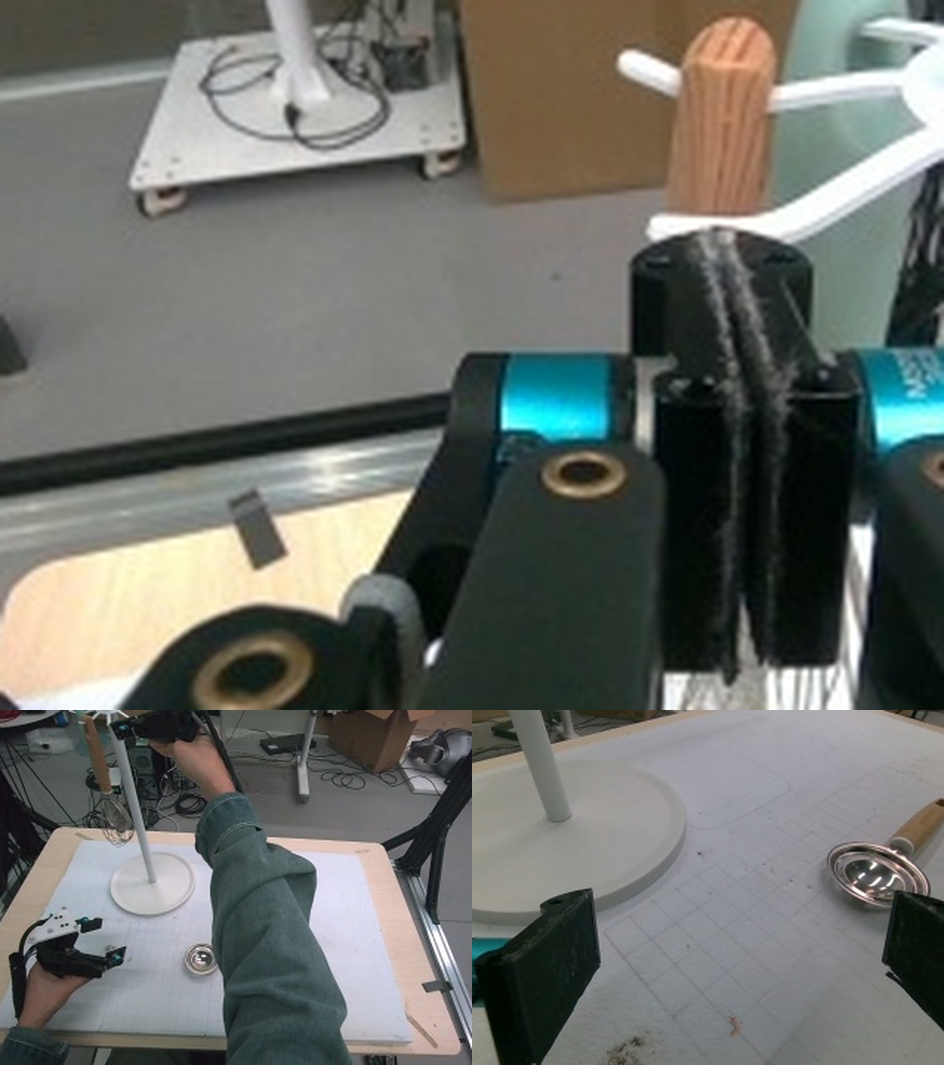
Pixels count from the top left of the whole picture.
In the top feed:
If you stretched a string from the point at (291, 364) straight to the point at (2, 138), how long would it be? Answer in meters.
1.145
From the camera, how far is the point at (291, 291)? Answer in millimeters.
1789
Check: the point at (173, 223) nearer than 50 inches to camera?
no
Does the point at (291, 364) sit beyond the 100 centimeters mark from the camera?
yes
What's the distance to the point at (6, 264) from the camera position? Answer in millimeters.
1965
